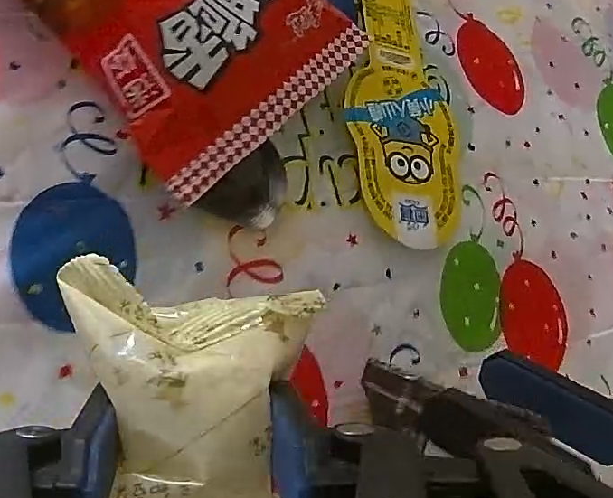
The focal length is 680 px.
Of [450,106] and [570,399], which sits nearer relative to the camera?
[570,399]

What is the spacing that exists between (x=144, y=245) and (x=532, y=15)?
247 mm

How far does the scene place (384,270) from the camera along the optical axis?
24.2 centimetres

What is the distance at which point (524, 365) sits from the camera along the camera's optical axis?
0.692 ft

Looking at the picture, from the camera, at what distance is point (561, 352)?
0.277 meters

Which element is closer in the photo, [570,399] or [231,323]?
[231,323]

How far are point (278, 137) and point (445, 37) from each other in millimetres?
110

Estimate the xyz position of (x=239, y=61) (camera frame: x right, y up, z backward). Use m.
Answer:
(-0.020, 0.058, -0.202)

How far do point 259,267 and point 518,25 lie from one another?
0.663ft

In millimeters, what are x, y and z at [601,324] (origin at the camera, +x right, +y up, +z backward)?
(139, -35, -295)

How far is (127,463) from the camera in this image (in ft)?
0.432

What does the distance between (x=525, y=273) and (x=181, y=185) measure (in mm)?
157

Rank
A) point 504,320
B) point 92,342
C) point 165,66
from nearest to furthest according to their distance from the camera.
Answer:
point 92,342
point 165,66
point 504,320

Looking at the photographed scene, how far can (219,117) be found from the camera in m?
0.201

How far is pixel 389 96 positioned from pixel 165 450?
0.167 metres

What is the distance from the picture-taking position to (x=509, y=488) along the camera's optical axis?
8.7cm

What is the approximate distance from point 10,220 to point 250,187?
76 mm

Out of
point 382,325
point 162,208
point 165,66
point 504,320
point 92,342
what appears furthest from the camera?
point 504,320

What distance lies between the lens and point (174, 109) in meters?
0.191

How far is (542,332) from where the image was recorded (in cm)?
27.5

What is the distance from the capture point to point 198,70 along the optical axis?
0.193m

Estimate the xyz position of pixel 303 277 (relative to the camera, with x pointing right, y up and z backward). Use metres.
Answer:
(-0.001, -0.010, -0.226)

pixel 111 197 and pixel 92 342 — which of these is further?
pixel 111 197
